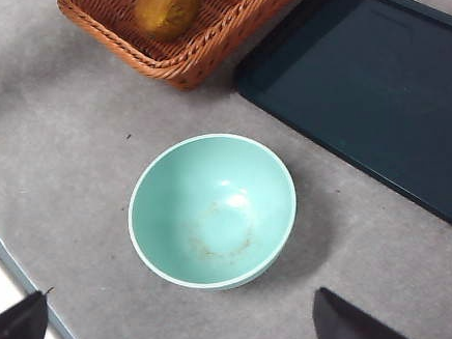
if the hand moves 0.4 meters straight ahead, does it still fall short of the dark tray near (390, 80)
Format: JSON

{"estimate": false}

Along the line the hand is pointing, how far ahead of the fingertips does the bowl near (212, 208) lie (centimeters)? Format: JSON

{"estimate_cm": 25.1}

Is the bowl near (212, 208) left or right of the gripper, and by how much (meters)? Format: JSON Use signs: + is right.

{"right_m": 0.026}

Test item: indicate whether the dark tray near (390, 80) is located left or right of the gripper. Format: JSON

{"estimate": "right"}

